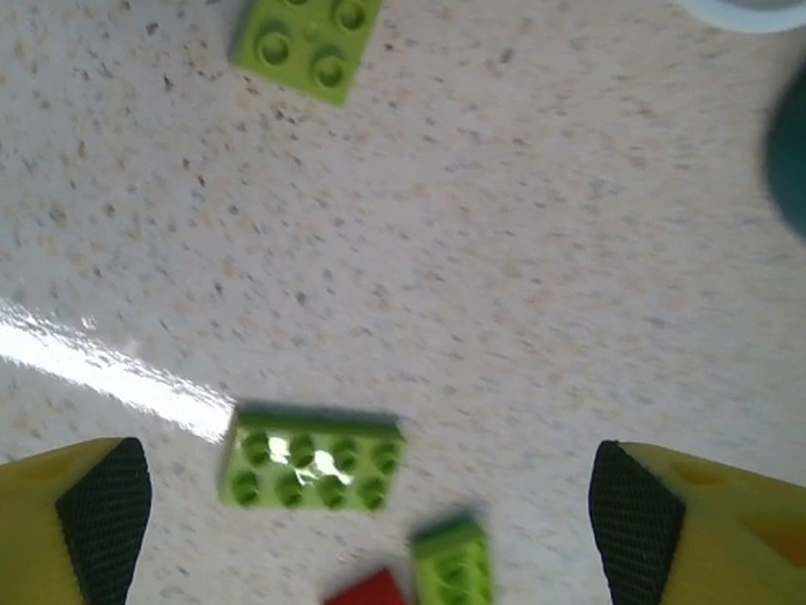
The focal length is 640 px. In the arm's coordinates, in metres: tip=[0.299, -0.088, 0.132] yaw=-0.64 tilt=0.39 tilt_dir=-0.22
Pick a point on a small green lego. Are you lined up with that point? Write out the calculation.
Small green lego: at (307, 28)
Where the gripper would land: (240, 238)
Error right in the image ≈ 0.019 m
Error up in the image ≈ 0.063 m
Image right, in the arm's axes = (cos(yaw), sin(yaw)) = (cos(-0.64), sin(-0.64)) = (0.802, -0.597)
Image up, in the arm's axes = (-sin(yaw), cos(yaw)) = (0.597, 0.802)
Move = error right · image right + error up · image up = 0.019 · (0.802, -0.597) + 0.063 · (0.597, 0.802) = (0.053, 0.039) m
Goal = tip + move = (0.299, -0.088) + (0.053, 0.039) = (0.352, -0.049) m
Length of the move = √(0.053² + 0.039²) = 0.066 m
Lined up (within 0.02 m)? 0.066 ≥ 0.02, so no
